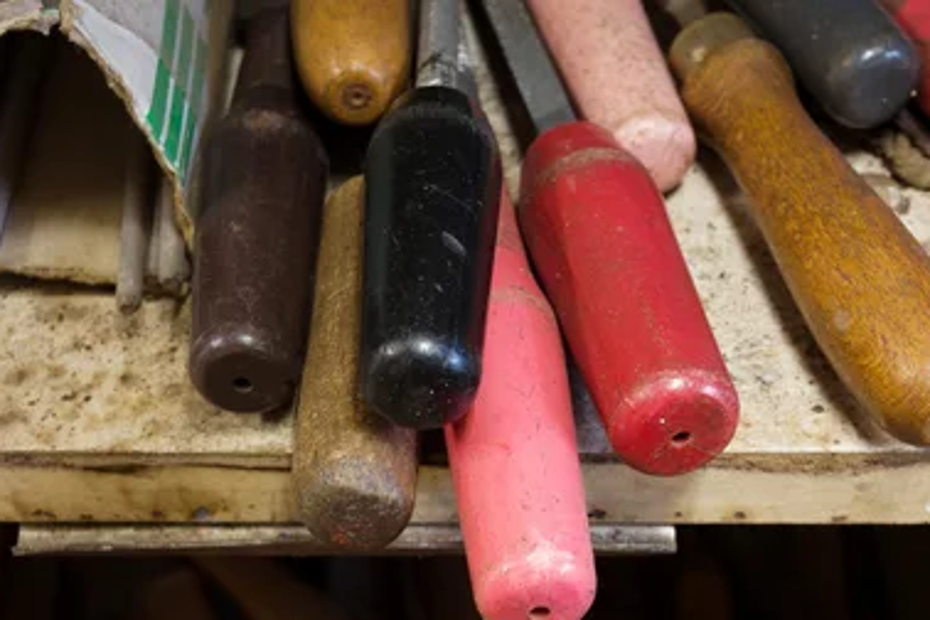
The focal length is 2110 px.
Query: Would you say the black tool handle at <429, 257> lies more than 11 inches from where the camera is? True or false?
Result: True
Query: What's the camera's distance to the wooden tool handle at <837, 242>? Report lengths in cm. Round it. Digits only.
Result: 51
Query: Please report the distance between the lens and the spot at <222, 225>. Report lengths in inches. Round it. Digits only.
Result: 20
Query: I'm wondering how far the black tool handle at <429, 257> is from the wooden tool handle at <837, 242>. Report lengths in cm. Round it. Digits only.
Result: 11
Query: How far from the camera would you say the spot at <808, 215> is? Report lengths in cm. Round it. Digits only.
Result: 52
